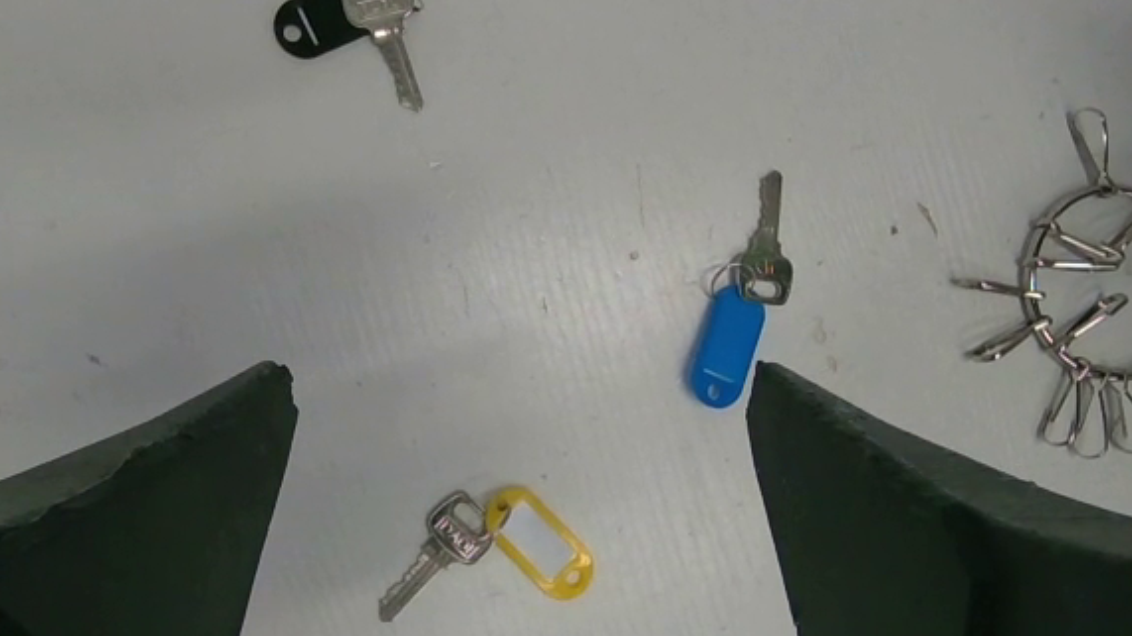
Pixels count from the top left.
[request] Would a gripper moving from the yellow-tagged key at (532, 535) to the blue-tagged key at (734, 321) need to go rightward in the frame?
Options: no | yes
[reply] yes
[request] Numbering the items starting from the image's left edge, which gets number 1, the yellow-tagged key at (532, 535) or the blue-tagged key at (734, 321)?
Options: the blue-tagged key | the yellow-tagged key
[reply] the yellow-tagged key
